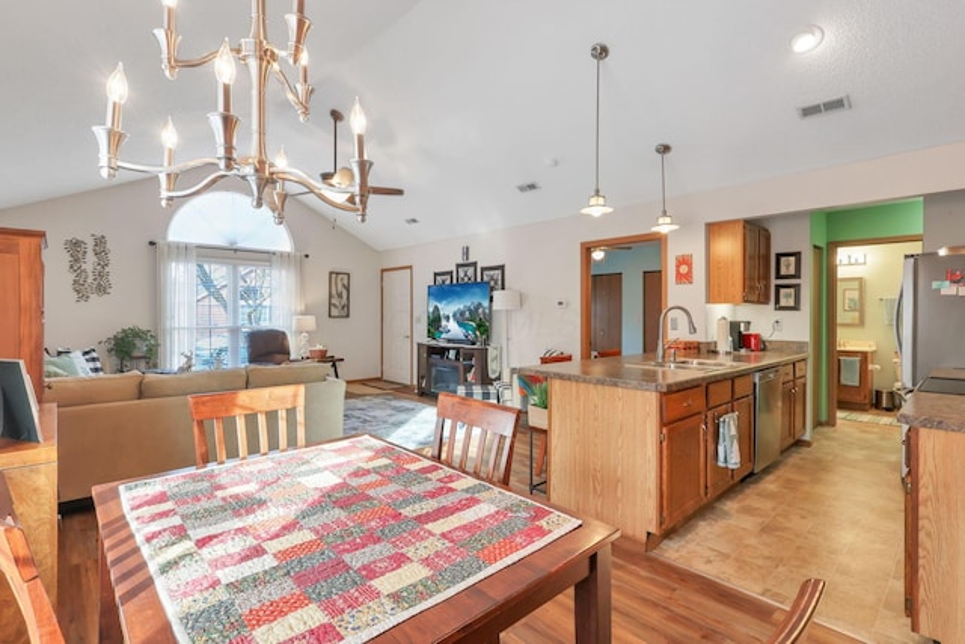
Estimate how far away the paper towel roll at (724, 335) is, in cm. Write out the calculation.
Opposite edges: (723, 316), (723, 353)
Actual span ≈ 32.4 cm
Span in pixels = 353 − 316 = 37 px
Focal length ≈ 470 px
Distance from the camera = focal length × actual span ÷ span in pixels = 470 × 32.4 ÷ 37 = 411.6 cm
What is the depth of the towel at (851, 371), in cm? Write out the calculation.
Opposite edges: (850, 356), (850, 386)
Actual span ≈ 38.3 cm
Span in pixels = 386 − 356 = 30 px
Distance from the camera = focal length × actual span ÷ span in pixels = 470 × 38.3 ÷ 30 = 600.0 cm
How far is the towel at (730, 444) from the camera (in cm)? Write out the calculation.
Opposite edges: (729, 412), (729, 469)
Actual span ≈ 35.0 cm
Span in pixels = 469 − 412 = 57 px
Distance from the camera = focal length × actual span ÷ span in pixels = 470 × 35.0 ÷ 57 = 288.6 cm
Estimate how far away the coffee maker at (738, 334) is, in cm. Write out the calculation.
Opposite edges: (737, 320), (737, 350)
Actual span ≈ 30.5 cm
Span in pixels = 350 − 320 = 30 px
Distance from the camera = focal length × actual span ÷ span in pixels = 470 × 30.5 ÷ 30 = 477.8 cm
